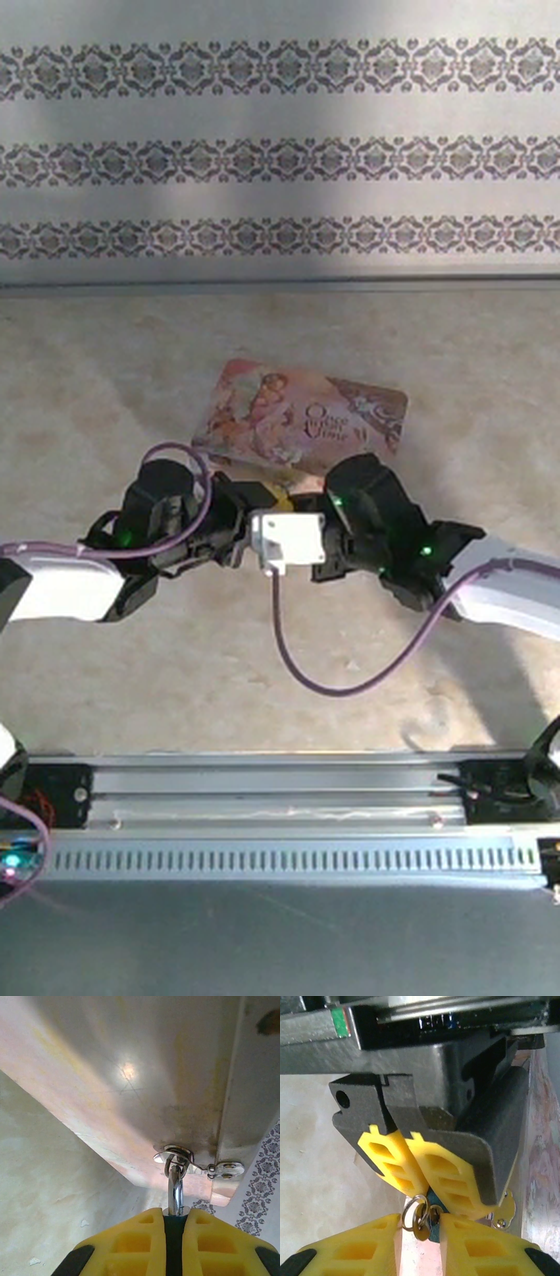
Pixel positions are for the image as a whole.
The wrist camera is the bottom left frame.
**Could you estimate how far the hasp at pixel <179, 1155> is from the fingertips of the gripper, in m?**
About 0.028 m

